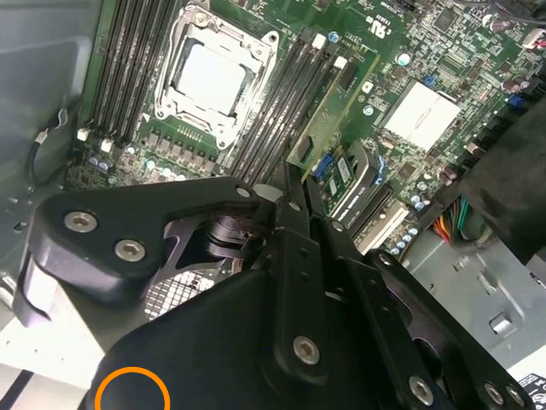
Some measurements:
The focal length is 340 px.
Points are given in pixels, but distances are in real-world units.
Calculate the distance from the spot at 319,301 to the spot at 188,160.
246 millimetres
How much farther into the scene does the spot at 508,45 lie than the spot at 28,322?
166 millimetres
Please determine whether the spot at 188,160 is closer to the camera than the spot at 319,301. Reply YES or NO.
NO
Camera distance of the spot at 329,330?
71 millimetres
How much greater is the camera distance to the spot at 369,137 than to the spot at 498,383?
201 millimetres
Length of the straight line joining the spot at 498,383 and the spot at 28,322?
114 millimetres
